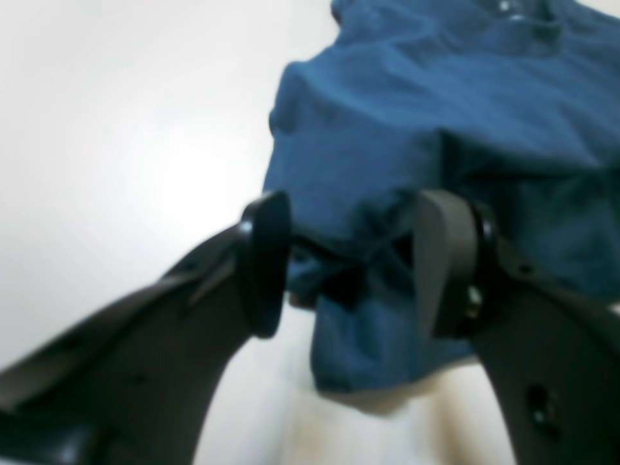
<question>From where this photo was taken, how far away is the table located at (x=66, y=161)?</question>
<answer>0.183 m</answer>
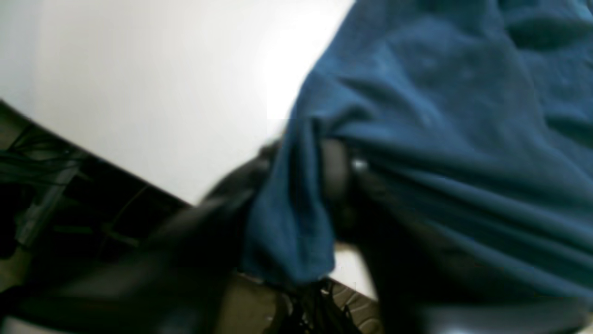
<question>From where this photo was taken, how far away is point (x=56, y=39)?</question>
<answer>0.128 m</answer>
